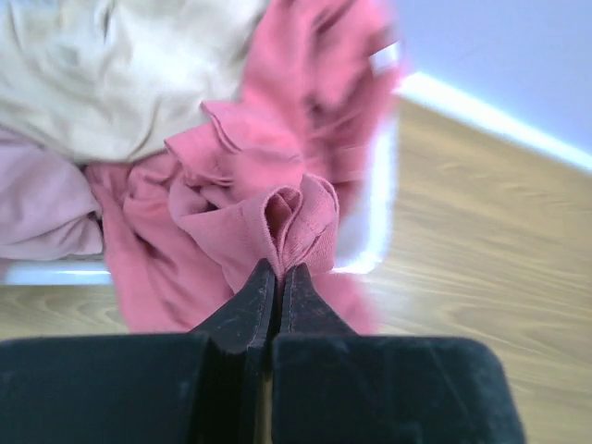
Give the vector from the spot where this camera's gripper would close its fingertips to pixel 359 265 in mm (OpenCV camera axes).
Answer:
(52, 13, 128)

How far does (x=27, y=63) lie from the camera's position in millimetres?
245

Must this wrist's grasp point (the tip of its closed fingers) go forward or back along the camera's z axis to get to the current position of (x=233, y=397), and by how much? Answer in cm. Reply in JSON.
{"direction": "back", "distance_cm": 9.6}

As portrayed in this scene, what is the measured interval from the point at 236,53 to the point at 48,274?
0.20m

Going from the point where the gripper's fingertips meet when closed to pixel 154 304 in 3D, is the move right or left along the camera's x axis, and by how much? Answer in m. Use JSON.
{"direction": "left", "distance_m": 0.087}

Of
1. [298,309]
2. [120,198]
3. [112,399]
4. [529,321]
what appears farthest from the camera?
[529,321]

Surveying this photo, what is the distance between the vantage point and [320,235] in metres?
0.14

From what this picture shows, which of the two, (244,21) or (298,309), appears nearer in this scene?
(298,309)

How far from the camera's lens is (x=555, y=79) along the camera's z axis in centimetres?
36.7

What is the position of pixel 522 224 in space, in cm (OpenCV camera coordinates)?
(28.2, -0.4, 45.2)

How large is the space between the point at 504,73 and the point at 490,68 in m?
0.02

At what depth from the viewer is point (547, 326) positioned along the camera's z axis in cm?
45.7

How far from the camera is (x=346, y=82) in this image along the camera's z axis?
27.2cm

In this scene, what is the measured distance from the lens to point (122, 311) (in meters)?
0.23

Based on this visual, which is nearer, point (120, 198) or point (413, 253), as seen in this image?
point (120, 198)

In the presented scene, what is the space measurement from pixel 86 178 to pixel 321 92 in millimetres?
179

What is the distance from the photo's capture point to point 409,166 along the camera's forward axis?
0.41 m

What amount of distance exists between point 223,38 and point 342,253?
0.620 feet

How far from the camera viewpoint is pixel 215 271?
238mm

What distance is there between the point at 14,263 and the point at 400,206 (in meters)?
0.35

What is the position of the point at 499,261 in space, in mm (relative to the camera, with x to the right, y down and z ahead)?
(247, 42, 441)

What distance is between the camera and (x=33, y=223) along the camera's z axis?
7.50 inches

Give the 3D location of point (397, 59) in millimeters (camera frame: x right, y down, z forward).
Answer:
(72, -123, 263)

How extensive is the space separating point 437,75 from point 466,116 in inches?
2.48

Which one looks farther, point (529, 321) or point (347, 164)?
point (529, 321)

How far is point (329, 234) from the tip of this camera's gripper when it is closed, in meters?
0.02

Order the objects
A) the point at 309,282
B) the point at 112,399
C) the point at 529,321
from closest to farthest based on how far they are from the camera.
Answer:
the point at 112,399 < the point at 309,282 < the point at 529,321
